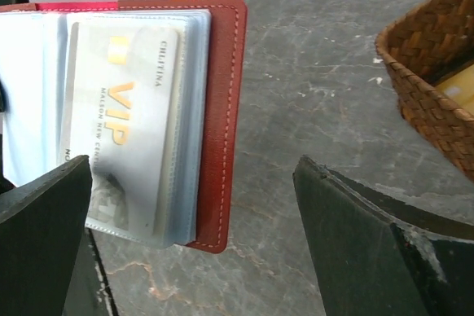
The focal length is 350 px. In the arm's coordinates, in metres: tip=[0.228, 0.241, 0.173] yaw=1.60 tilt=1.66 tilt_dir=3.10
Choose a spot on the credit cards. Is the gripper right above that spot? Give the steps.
Credit cards: at (126, 128)
Spot straight below the gripper: (192, 161)
Gap right in the image ~ -0.015 m
Gap up in the image ~ 0.006 m
Image right, in the arm's axes = (cos(yaw), sin(yaw)) = (cos(1.60), sin(1.60)) = (-0.029, 1.000)
Image up, in the arm's axes = (-sin(yaw), cos(yaw)) = (-1.000, -0.029)
Move = gap right * image right + gap up * image up = -0.015 * (-0.029, 1.000) + 0.006 * (-1.000, -0.029) = (-0.006, -0.015) m
New position = tip + move = (0.228, 0.241) + (-0.006, -0.015) = (0.222, 0.226) m
Distance to move = sqrt((-0.006)**2 + (-0.015)**2) = 0.016 m
Lined up (within 0.02 m)? 0.016 < 0.02, so yes
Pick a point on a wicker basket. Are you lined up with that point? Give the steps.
Wicker basket: at (454, 128)
Spot straight below the gripper: (192, 161)
Gap right in the image ~ 0.106 m
Gap up in the image ~ 0.043 m
Image right, in the arm's axes = (cos(yaw), sin(yaw)) = (cos(1.60), sin(1.60)) = (-0.029, 1.000)
Image up, in the arm's axes = (-sin(yaw), cos(yaw)) = (-1.000, -0.029)
Move = gap right * image right + gap up * image up = 0.106 * (-0.029, 1.000) + 0.043 * (-1.000, -0.029) = (-0.046, 0.105) m
New position = tip + move = (0.228, 0.241) + (-0.046, 0.105) = (0.182, 0.346) m
Distance to move = sqrt((-0.046)**2 + 0.105**2) = 0.115 m
Lined up (within 0.02 m)? 0.115 >= 0.02, so no
